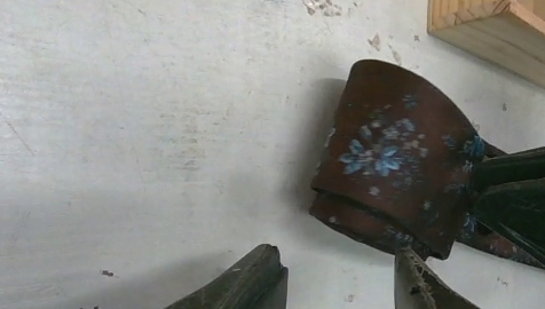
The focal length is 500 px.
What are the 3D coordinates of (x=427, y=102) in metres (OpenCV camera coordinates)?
(0.059, -0.020, 0.184)

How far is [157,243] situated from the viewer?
0.173 meters

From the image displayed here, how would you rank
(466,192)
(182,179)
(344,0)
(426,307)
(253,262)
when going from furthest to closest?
(344,0), (466,192), (182,179), (253,262), (426,307)

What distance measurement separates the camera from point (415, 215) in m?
0.182

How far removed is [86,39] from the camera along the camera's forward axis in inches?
6.52

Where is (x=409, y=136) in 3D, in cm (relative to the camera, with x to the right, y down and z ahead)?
(5.1, -0.7, 18.2)

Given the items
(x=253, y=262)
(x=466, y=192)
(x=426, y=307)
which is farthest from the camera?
(x=466, y=192)

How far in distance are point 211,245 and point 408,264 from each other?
87 millimetres

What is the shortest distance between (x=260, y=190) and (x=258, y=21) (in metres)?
0.066

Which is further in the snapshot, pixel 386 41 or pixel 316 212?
pixel 386 41

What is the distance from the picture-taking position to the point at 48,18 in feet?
0.526

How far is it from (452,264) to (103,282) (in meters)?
0.189

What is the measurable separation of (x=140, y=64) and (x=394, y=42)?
0.130 meters

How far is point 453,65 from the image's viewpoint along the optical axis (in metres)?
0.277

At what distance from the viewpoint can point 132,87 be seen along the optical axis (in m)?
0.172

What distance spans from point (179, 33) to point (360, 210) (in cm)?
8.9

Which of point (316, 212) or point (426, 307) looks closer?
point (426, 307)

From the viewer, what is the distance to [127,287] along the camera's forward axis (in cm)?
16.7

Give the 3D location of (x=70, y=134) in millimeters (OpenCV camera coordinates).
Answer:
(-60, -5, 161)

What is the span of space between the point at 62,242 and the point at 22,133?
0.033 metres

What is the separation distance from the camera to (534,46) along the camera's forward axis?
0.261 metres

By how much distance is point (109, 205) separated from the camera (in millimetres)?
165

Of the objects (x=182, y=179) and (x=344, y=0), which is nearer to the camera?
(x=182, y=179)
